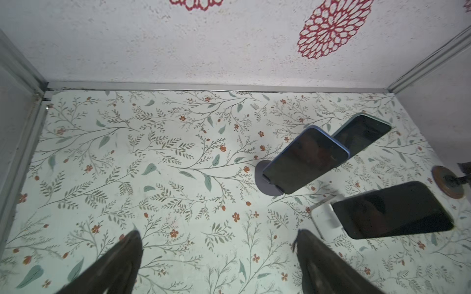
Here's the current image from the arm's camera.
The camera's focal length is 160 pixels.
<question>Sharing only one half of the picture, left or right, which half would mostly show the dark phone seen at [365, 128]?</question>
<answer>Right</answer>
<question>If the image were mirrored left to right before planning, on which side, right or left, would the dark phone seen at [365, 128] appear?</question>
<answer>Left</answer>
